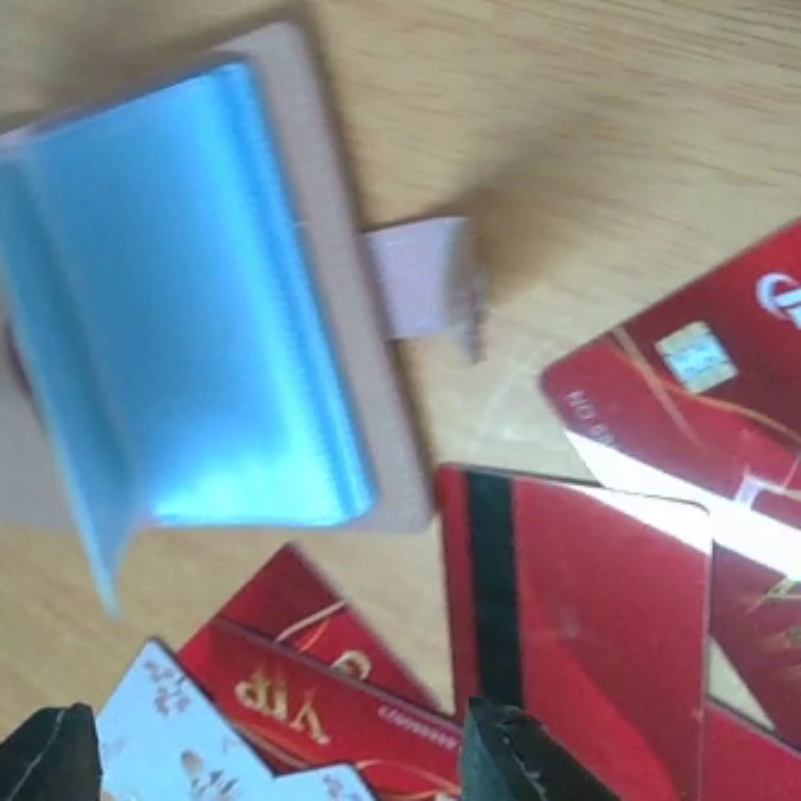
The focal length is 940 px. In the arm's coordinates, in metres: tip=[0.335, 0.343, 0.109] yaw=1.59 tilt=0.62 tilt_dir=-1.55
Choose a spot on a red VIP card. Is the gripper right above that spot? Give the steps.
Red VIP card: at (766, 398)
Spot straight below the gripper: (605, 412)
Offset right in the picture ≈ 0.025 m
Offset up in the picture ≈ 0.010 m
Picture right, in the arm's axes = (cos(yaw), sin(yaw)) = (cos(1.59), sin(1.59)) = (-0.019, 1.000)
Picture up, in the arm's axes = (-sin(yaw), cos(yaw)) = (-1.000, -0.019)
Move = offset right × picture right + offset up × picture up = 0.025 × (-0.019, 1.000) + 0.010 × (-1.000, -0.019) = (-0.010, 0.025) m
Target = tip + move = (0.335, 0.343) + (-0.010, 0.025) = (0.325, 0.368) m
Distance to move = √((-0.010)² + 0.025²) = 0.027 m
Lined up (within 0.02 m)? 0.027 ≥ 0.02, so no
